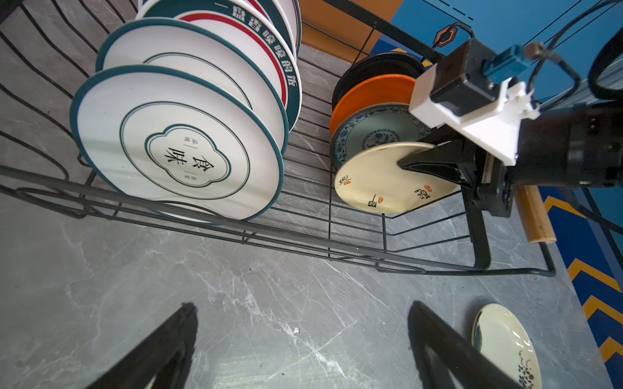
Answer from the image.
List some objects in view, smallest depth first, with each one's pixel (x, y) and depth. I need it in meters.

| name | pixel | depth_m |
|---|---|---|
| white plate | [187, 47] | 0.180 |
| white plate | [154, 133] | 0.195 |
| white plate | [236, 21] | 0.203 |
| orange plate | [383, 88] | 0.301 |
| white plate | [372, 180] | 0.309 |
| black plate | [392, 62] | 0.310 |
| white plate | [370, 127] | 0.317 |
| white plate | [498, 335] | 0.386 |

